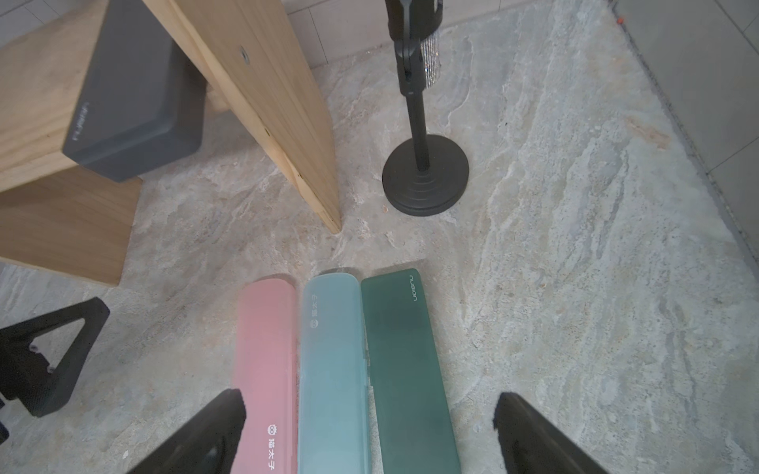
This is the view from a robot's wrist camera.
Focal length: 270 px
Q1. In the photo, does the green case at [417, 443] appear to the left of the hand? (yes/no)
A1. no

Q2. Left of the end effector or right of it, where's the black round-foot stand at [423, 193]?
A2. right

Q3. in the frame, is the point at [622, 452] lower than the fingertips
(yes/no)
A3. yes

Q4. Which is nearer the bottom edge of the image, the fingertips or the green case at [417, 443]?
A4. the green case at [417, 443]

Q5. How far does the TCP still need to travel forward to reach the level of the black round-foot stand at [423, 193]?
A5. approx. 10.7 inches

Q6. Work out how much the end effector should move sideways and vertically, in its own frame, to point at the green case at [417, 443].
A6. 1.8 inches right, 7.1 inches down

